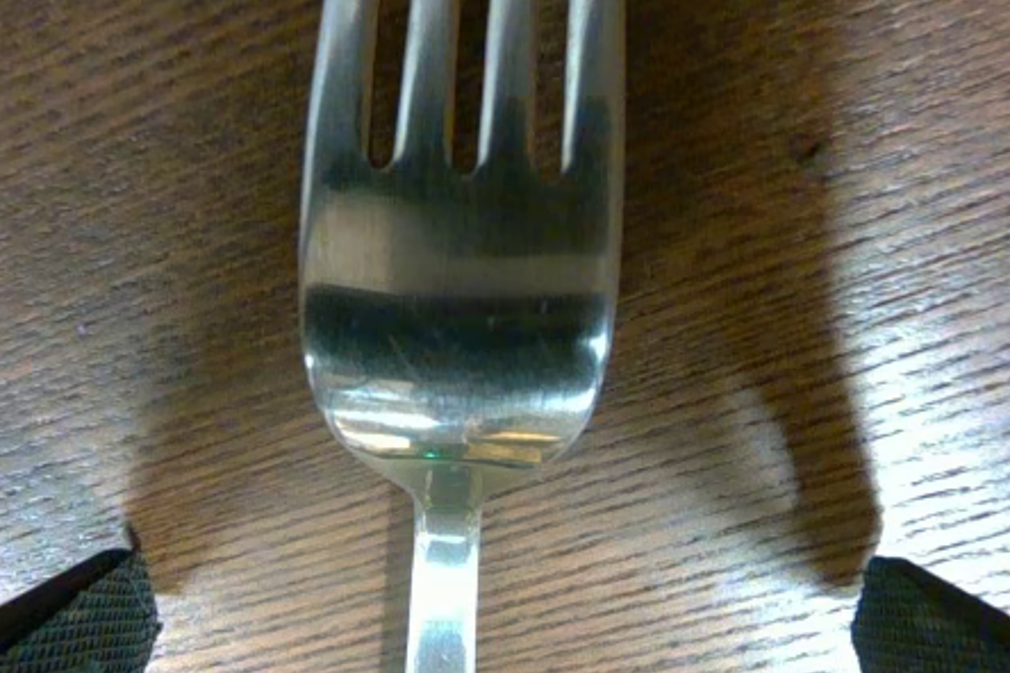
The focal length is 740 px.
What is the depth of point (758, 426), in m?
0.086
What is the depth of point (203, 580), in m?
0.098
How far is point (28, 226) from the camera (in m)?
0.075
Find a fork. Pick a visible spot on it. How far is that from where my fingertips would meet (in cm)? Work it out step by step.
Where the fingertips would meet: at (496, 591), depth ≈ 9.5 cm
Fork: at (456, 262), depth ≈ 6.5 cm
Forward = object depth − fingertip depth = 6.5 − 9.5 = -3.0 cm
Right of the fingertips ≈ -0.4 cm
Down from the fingertips ≈ -4.0 cm
Total distance = √(forward² + right² + down²) = √((-3.0)² + (-0.4)² + (-4.0)²) = 5.0 cm
